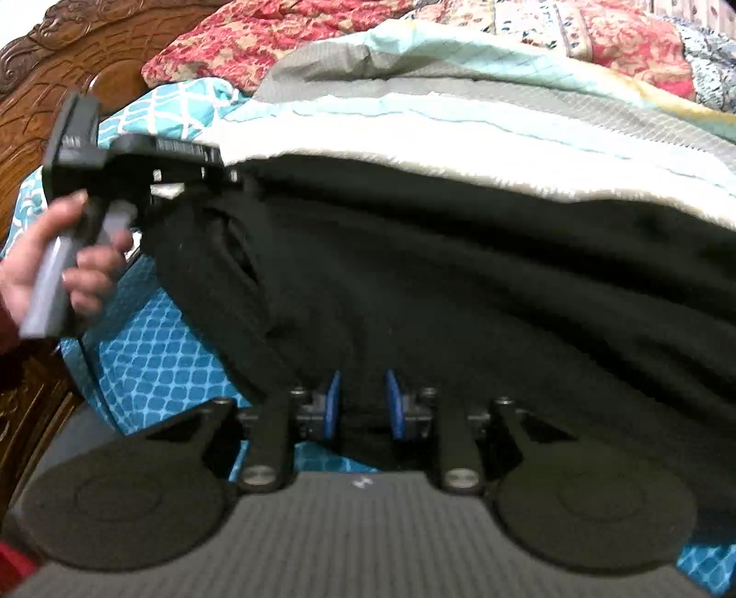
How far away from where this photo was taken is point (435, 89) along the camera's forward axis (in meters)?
0.526

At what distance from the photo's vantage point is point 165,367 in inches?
8.52

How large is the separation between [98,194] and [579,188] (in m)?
0.403

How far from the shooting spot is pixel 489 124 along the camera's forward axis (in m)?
0.398

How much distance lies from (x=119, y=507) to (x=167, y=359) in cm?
20.9

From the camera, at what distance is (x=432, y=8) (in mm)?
655

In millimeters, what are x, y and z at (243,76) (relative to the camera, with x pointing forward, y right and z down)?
(742, -310, -587)

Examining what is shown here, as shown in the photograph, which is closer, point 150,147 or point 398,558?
point 398,558

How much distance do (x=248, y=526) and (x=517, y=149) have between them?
0.413 meters

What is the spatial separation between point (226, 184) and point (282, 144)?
10.60 inches

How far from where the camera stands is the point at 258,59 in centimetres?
75.6

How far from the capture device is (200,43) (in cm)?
75.0

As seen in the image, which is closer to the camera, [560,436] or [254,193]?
[560,436]

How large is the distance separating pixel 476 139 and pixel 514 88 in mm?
229

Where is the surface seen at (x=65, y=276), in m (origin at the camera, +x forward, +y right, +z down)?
(0.160, -0.189, -0.012)

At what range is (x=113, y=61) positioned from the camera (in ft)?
2.097

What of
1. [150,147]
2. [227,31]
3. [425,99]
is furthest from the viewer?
[227,31]

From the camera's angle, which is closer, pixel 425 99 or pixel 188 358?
pixel 188 358

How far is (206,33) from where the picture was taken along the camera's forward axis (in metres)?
0.773

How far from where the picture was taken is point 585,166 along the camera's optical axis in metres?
0.293

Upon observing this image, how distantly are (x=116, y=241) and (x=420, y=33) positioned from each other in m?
0.695

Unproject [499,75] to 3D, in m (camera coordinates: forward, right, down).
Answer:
(0.491, 0.254, -0.399)

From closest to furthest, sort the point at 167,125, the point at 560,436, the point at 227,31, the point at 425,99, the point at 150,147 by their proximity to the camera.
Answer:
the point at 560,436, the point at 150,147, the point at 425,99, the point at 167,125, the point at 227,31
